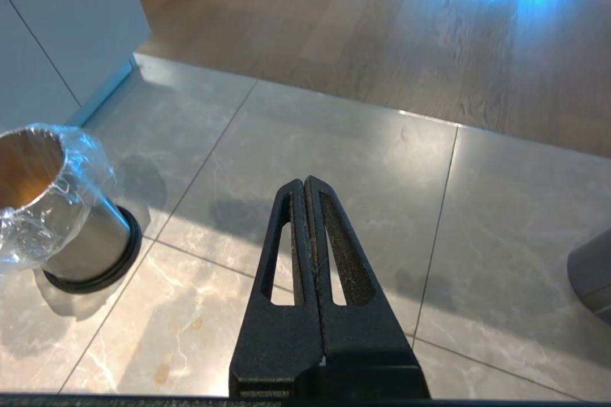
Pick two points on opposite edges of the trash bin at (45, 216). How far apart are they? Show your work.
True size ≈ 32.8 cm
Opposite edges: (6, 133), (81, 292)
Apparent size = √((81 − 6)² + (292 − 133)²) = 176 px
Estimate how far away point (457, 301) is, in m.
0.671
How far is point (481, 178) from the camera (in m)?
0.811
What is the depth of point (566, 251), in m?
0.713
